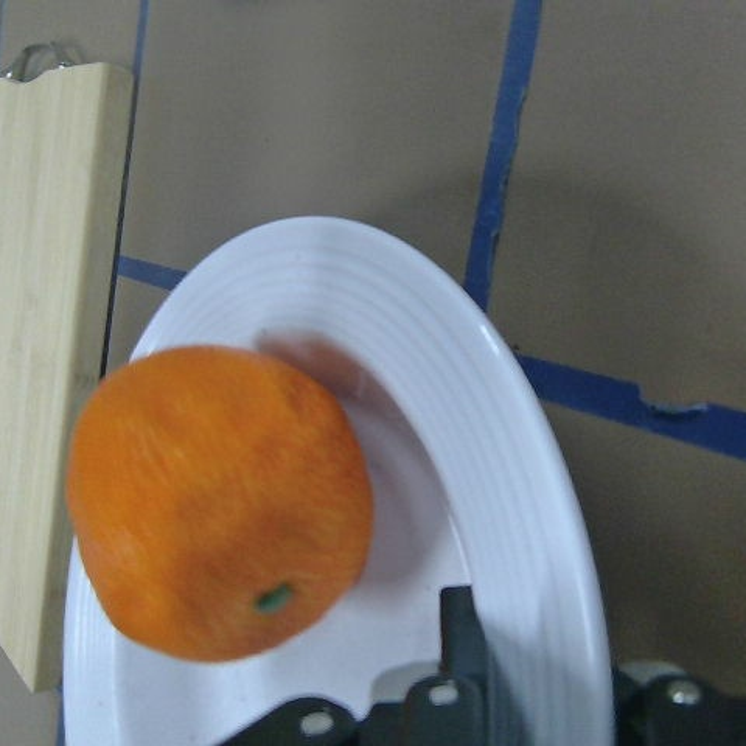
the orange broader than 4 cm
yes
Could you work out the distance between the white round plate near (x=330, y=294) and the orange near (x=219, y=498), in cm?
The direct distance between the white round plate near (x=330, y=294) and the orange near (x=219, y=498) works out to 5.3 cm.
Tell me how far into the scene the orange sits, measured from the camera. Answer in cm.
From the viewpoint of this photo, the orange is 15.8 cm away.
